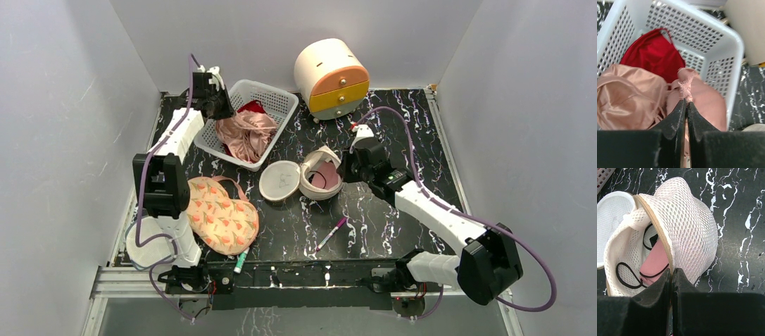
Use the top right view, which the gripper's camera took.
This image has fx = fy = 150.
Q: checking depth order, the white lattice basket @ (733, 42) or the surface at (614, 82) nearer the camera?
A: The closer one is the surface at (614, 82).
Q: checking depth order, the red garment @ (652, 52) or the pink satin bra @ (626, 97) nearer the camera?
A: The closer one is the pink satin bra.
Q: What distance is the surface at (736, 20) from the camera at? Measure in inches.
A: 14.0in from the camera.
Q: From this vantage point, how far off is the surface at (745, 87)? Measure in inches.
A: The surface at (745, 87) sits about 17.4in away.
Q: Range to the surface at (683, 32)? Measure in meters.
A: Maybe 0.351m.
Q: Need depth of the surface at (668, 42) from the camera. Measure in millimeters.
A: I'd say 350mm.
